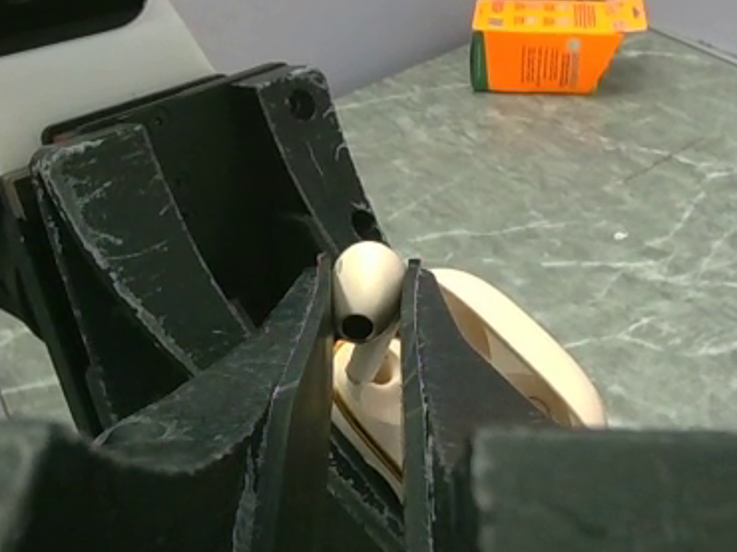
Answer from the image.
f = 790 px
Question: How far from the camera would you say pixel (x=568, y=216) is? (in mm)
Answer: 617

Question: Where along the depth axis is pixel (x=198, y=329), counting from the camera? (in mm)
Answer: 159

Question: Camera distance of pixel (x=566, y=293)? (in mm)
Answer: 557

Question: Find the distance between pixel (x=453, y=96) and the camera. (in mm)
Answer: 764

